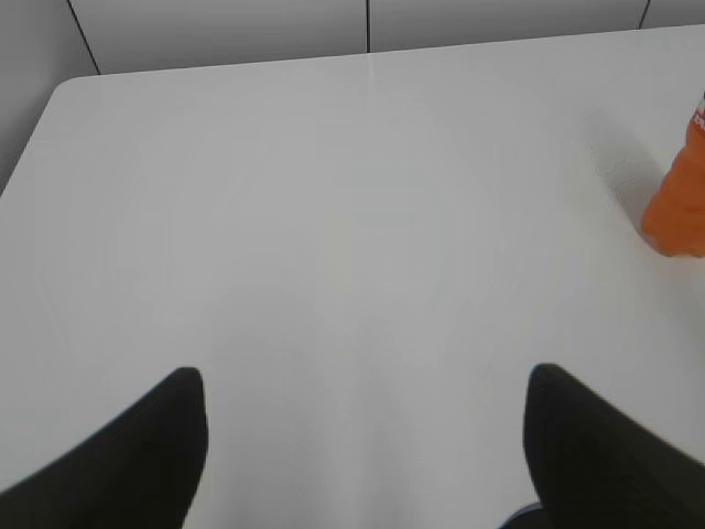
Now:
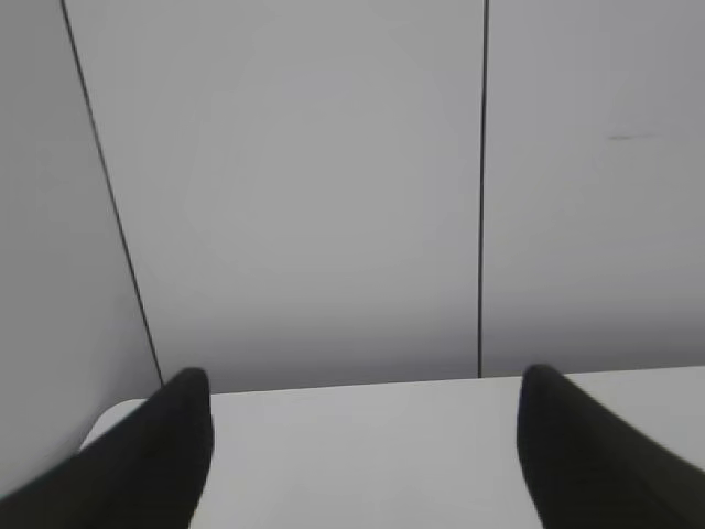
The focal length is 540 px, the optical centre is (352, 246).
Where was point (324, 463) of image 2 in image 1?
[245, 103]
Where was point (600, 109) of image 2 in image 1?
out of view
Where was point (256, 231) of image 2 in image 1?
out of view
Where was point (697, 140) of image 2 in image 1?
out of view
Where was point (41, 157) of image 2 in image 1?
out of view
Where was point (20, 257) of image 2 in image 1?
out of view
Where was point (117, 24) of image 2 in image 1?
out of view
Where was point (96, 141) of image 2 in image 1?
out of view
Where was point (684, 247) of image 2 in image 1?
out of view
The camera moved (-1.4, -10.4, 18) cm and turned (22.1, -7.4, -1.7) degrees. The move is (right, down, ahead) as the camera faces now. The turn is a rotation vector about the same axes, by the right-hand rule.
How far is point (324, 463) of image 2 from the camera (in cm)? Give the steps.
In image 1: (245, 103)
Lens distortion: small
Without the rotation = (245, 103) rotated by (-22.1, 7.4, 1.7) degrees = (320, 314)
Shift in y = 314 - 463 = -149 px
Pixels from centre = 314 - 246 = 68 px
Depth = (focal length * move down - pixels from centre * move ahead) / shift = (540 * (-10.4) - 68 * 18) / (-149) = (-5616 - 1224) / (-149) = -6840 / (-149) = 45.9 cm
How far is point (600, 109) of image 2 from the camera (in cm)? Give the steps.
In image 1: out of view, so can't triangulate
Depth ≈ 54.9 cm
